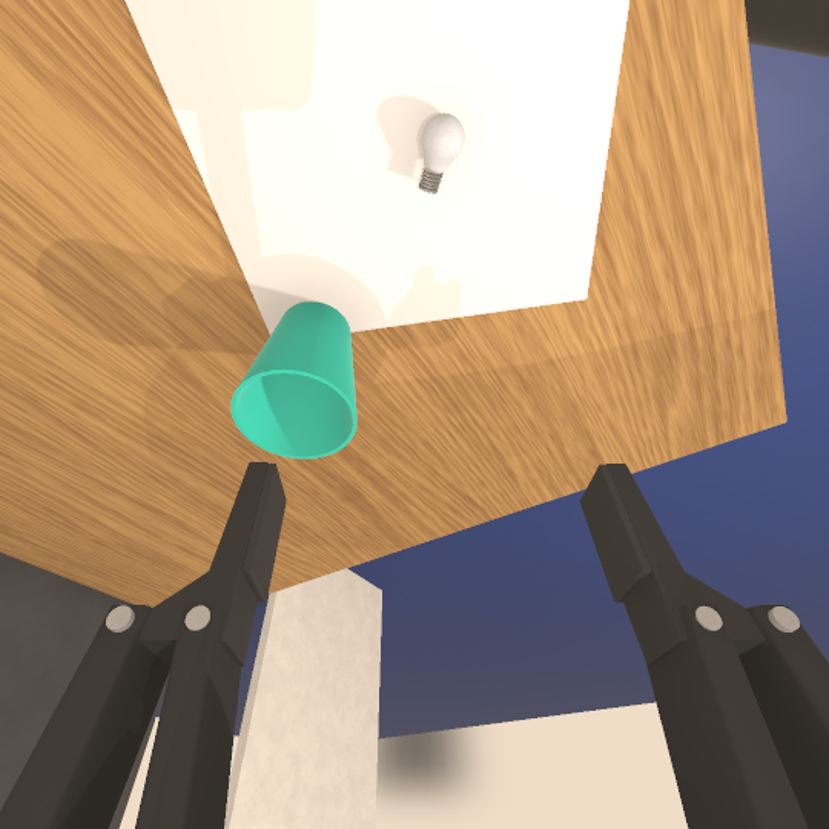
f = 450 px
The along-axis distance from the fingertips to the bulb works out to 231 mm.
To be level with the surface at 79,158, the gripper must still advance 261 mm.
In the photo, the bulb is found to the right of the gripper.
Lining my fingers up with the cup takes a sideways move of 91 mm to the left.
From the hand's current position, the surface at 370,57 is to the left.
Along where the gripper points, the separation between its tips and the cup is 201 mm.
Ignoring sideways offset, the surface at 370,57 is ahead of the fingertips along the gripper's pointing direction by 259 mm.
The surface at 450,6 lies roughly 273 mm from the fingertips.
